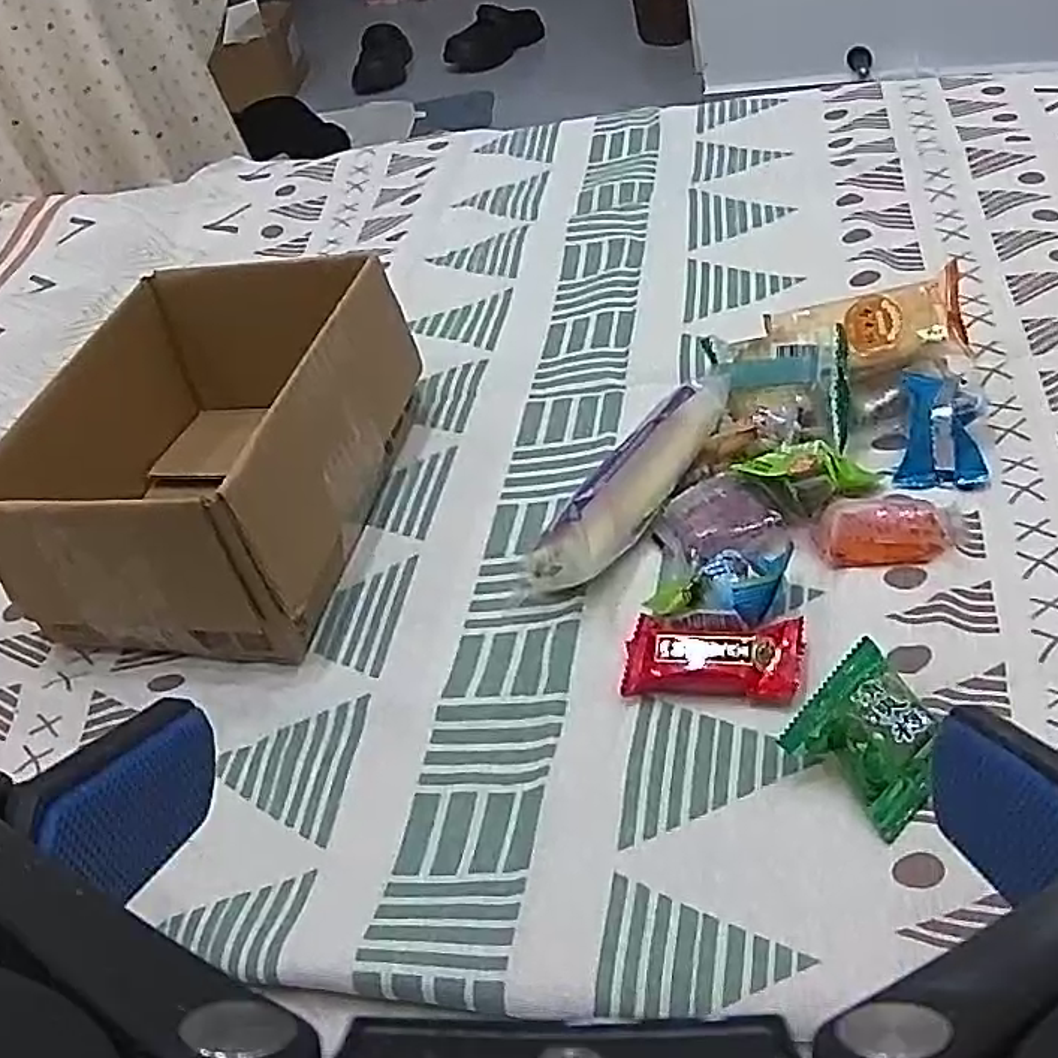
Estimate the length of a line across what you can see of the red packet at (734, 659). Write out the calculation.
Physical size ≈ 7.0 cm
Edge pixels: (626, 658), (803, 660)
Size in pixels = √((803 − 626)² + (660 − 658)²) = 177 px
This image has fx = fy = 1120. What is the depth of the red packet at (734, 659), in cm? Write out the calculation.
Depth = focal length × physical size ÷ size in pixels = 1120 × 7.0 ÷ 177 = 44.3 cm
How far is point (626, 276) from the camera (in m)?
0.692
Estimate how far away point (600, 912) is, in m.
0.361
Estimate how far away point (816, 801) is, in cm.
38.0
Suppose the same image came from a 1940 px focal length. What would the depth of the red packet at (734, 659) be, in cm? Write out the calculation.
Depth = focal length × physical size ÷ size in pixels = 1940 × 7.0 ÷ 177 = 76.7 cm
